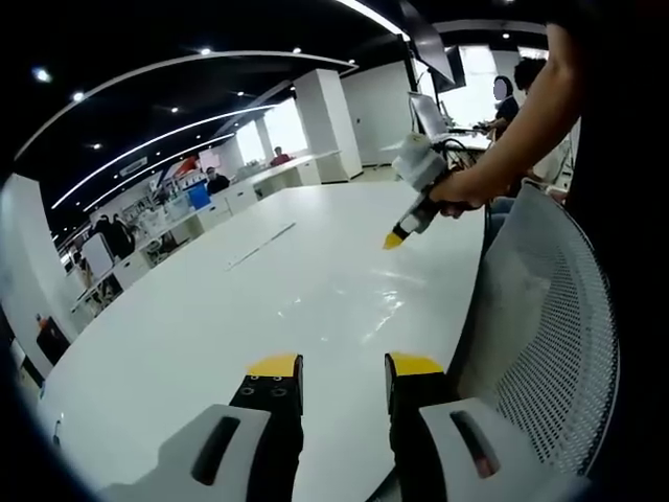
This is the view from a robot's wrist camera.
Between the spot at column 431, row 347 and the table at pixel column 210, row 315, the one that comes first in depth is the spot at column 431, row 347.
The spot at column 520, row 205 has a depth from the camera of 26.2 cm.
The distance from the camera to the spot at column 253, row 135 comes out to 596.0 cm.
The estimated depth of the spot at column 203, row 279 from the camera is 56.6 cm.
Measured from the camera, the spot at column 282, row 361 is 9.7 cm away.
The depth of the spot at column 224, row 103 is 388.3 cm.
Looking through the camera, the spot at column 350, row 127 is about 424.1 cm away.
